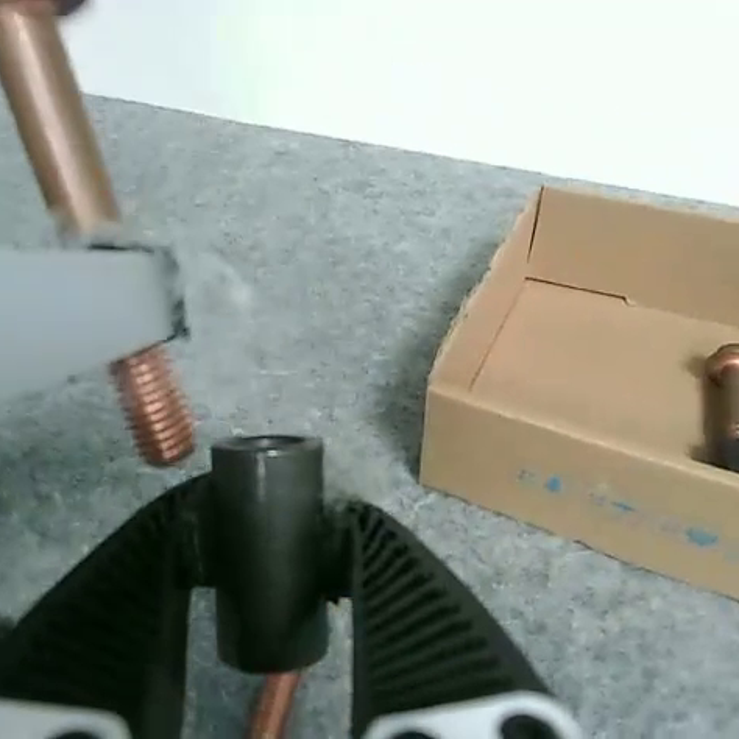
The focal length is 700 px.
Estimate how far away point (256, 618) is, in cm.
11.0
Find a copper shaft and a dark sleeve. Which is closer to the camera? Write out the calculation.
Copper shaft: pixel (272, 711), depth ≈ 20.2 cm
Dark sleeve: pixel (265, 484), depth ≈ 10.7 cm
Compare the depths: 10.7 < 20.2
Closer to the camera: dark sleeve
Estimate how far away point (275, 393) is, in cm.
30.9
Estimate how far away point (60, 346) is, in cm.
7.9
